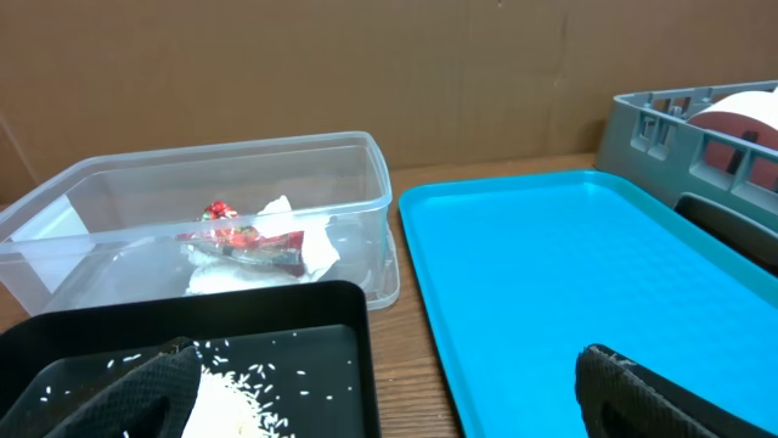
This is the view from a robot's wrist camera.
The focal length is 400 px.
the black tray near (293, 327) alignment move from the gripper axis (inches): 3 left; 6 down
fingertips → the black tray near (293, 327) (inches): 10
